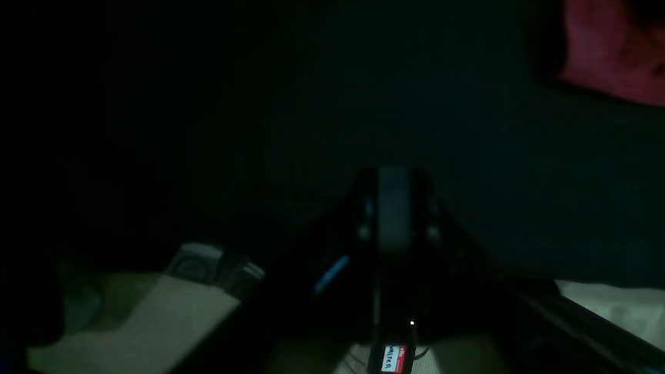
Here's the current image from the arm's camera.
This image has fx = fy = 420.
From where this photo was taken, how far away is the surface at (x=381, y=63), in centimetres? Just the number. 19.5
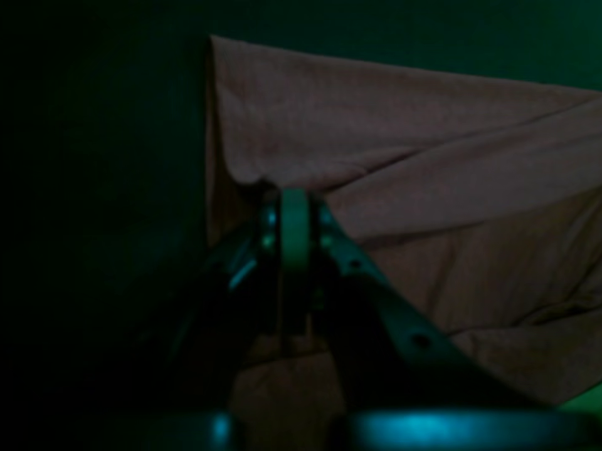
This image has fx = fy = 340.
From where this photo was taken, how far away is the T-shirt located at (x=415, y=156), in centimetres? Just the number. 23.7
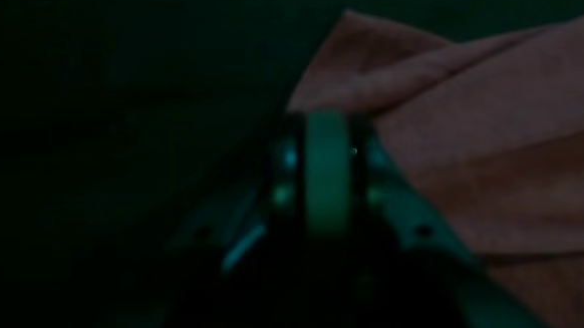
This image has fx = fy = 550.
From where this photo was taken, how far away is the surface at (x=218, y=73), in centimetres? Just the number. 23.6
